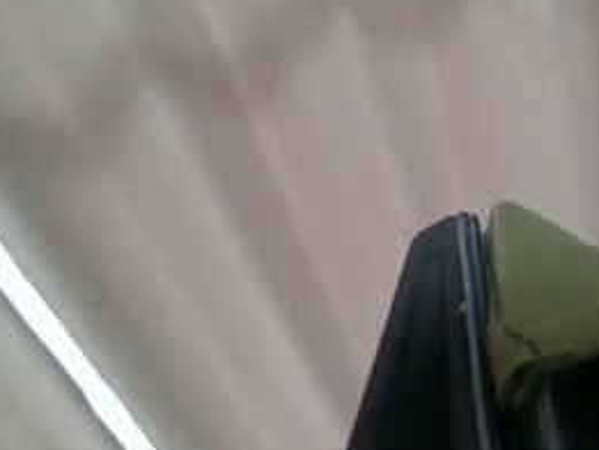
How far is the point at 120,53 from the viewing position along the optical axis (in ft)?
2.19

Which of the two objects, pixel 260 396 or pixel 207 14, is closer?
pixel 207 14

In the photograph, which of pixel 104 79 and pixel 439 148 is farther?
pixel 439 148

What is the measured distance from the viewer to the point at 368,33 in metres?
0.74

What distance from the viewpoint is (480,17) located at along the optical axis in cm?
78.5

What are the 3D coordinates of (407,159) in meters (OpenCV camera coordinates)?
(0.115, -0.070, 0.801)

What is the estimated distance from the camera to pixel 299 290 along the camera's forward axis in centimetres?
84.1

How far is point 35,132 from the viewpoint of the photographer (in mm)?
709

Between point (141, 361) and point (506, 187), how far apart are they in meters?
0.46

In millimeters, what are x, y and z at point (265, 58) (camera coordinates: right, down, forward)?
(-30, -158, 743)

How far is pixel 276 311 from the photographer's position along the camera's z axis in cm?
80.9

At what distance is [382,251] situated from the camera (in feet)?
2.77

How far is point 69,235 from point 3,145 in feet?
0.33

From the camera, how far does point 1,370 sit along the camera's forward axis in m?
0.76

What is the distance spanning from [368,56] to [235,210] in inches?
7.76

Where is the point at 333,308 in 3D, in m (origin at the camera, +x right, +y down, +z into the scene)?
(0.042, 0.097, 0.886)

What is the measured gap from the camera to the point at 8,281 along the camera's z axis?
0.71 metres

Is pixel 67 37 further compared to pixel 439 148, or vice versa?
pixel 439 148

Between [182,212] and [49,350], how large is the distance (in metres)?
0.18

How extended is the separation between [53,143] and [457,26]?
1.347ft

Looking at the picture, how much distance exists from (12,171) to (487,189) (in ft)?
1.66
